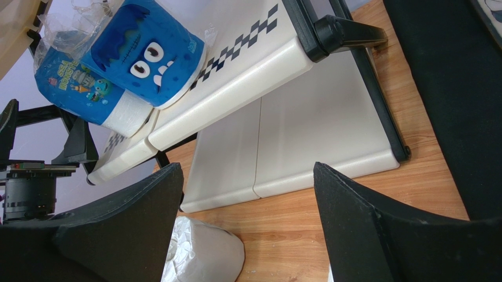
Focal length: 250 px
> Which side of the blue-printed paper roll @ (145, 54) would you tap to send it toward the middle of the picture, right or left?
left
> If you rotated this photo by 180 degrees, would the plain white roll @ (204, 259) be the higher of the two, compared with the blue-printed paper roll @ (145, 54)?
yes
